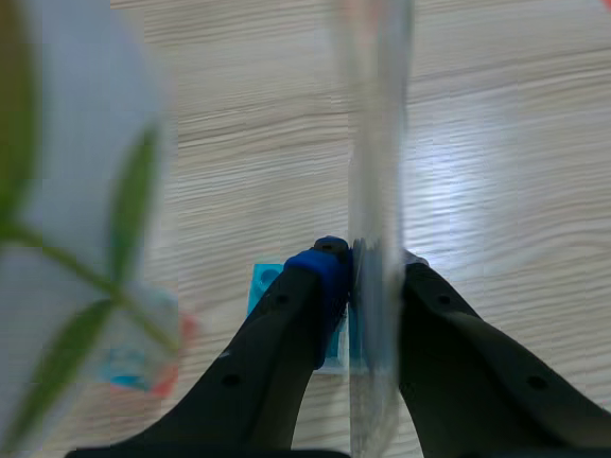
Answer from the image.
### What distance separates the card at [376, 136] from the camera? In mm, please. Just the number.
222

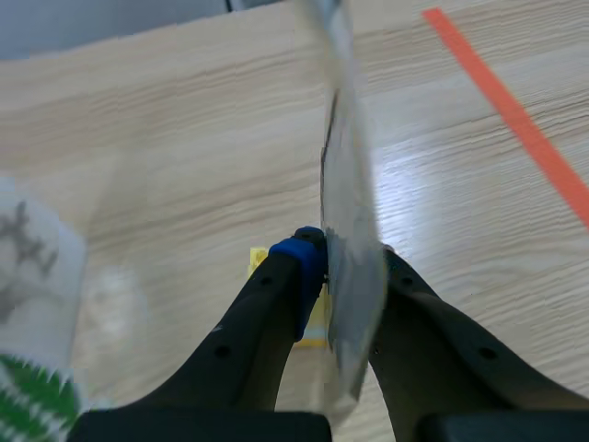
### What distance separates the surface at [398, 149] from the camera? In mm, please. Just the number.
264

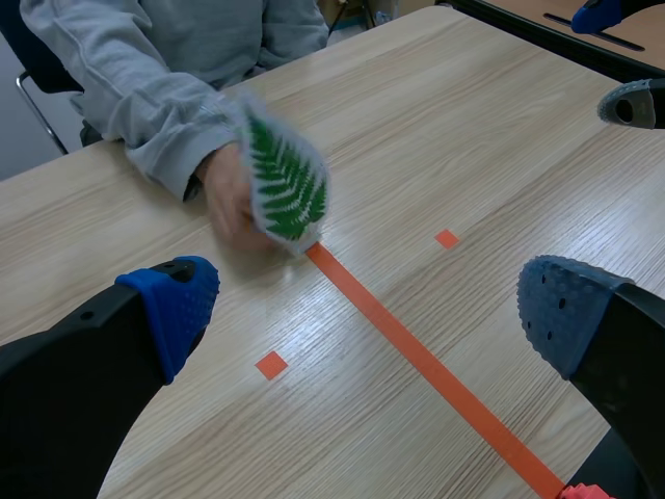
### What distance separates the fern card at [284, 185] from the camera? In mm, please. Just the number.
339

